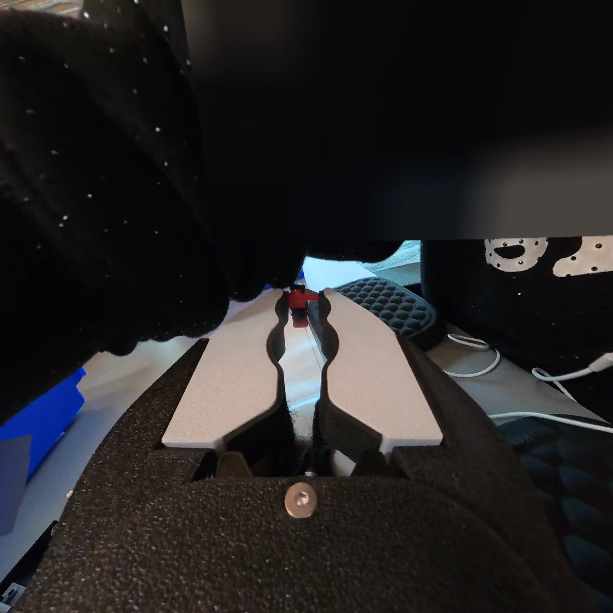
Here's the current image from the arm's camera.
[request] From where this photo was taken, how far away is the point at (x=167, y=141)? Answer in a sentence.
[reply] From the viewpoint of this photo, the point at (x=167, y=141) is 7.8cm away.
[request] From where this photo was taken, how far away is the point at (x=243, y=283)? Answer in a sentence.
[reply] From the viewpoint of this photo, the point at (x=243, y=283) is 11.4cm away.
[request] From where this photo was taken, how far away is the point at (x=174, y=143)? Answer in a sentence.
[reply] From the viewpoint of this photo, the point at (x=174, y=143) is 7.9cm away.
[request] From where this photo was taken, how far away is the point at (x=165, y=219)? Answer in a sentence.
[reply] From the viewpoint of this photo, the point at (x=165, y=219) is 8.5cm away.
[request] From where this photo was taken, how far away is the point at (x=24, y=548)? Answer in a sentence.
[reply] From the viewpoint of this photo, the point at (x=24, y=548) is 19.3cm away.
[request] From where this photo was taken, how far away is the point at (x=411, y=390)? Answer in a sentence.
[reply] From the viewpoint of this photo, the point at (x=411, y=390) is 7.5cm away.
